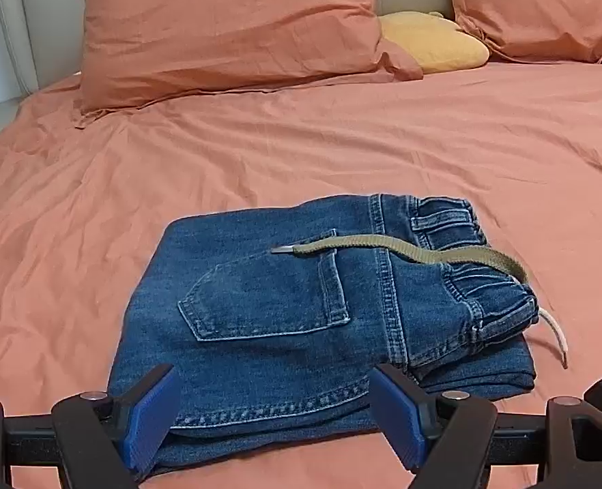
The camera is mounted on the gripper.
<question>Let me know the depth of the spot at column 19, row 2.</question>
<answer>129.4 centimetres</answer>
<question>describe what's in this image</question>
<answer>A folded pair of drawstring jeans lies on a bed with pillows behind it and two gripper fingers in the foreground.</answer>
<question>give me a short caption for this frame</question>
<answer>Folded jeans on a bed in front of a gripper</answer>
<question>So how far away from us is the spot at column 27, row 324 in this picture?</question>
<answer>45.3 centimetres</answer>
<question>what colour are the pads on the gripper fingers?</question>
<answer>Blue</answer>
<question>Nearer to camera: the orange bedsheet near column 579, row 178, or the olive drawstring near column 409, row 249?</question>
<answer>The olive drawstring</answer>
